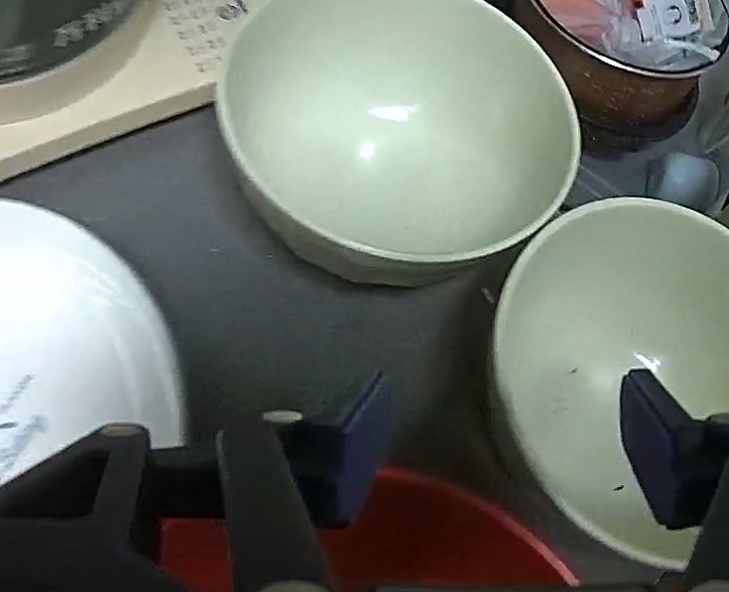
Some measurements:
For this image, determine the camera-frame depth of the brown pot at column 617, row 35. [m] It's 0.629 m away.
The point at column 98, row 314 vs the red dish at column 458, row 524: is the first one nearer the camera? No
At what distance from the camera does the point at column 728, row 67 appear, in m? 0.746 m from the camera.
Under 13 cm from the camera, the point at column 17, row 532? Yes
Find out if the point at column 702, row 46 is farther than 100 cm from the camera No
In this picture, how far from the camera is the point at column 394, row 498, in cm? The camera is 21.9 cm from the point at column 394, row 498.
